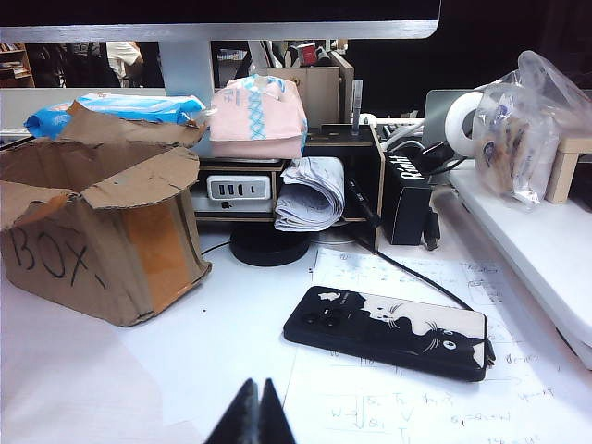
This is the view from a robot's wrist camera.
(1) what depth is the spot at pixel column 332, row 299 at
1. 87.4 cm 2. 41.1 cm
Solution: 2
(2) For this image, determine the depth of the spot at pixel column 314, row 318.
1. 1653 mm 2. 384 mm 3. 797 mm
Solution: 2
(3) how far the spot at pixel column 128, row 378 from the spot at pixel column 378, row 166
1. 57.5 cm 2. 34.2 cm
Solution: 2
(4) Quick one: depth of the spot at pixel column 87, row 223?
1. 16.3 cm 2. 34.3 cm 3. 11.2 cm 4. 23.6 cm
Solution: 2
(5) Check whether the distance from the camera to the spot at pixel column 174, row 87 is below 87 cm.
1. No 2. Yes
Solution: 2
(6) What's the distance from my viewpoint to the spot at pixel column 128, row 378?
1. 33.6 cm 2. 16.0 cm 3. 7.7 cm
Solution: 1
